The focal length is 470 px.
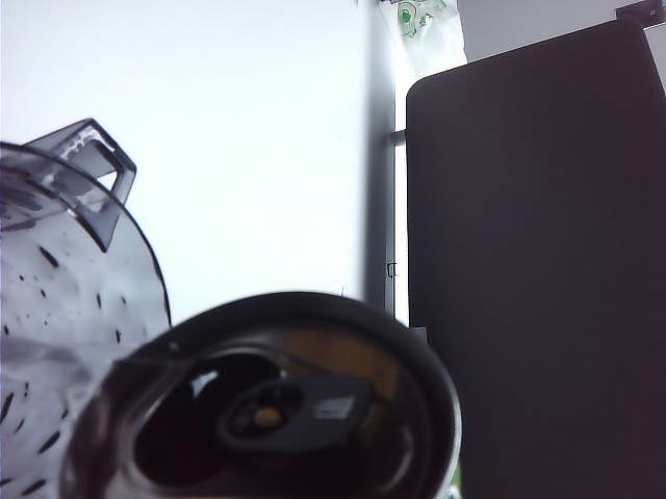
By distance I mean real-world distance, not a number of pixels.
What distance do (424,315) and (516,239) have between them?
0.138 metres

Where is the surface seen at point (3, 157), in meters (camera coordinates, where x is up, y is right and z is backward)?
(0.018, -0.066, -0.093)

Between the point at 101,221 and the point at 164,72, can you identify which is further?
the point at 164,72

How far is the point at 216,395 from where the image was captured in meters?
0.074

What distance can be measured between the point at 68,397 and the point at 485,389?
1.448 ft

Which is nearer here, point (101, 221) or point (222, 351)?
point (222, 351)

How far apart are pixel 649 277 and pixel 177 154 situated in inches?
18.07

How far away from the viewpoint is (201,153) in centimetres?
29.9

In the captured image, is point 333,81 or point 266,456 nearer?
point 266,456

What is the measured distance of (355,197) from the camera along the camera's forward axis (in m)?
0.536

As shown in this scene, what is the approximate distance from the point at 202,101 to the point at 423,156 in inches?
16.12

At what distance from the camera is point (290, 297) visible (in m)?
0.083

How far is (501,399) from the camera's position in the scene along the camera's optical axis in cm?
48.1

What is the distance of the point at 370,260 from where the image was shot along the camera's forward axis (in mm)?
552

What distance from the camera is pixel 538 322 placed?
0.499 meters

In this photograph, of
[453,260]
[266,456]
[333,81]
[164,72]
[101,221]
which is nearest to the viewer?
[266,456]

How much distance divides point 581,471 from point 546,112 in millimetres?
415

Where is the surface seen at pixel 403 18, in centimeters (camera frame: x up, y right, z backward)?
(41.6, 11.6, -86.0)

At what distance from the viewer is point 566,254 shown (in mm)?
518

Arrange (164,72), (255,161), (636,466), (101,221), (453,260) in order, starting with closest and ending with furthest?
(101,221), (164,72), (255,161), (636,466), (453,260)

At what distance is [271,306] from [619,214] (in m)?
0.534

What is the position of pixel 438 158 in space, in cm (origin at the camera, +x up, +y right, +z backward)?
(12.2, 13.6, -64.6)

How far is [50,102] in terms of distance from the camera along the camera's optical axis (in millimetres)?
209
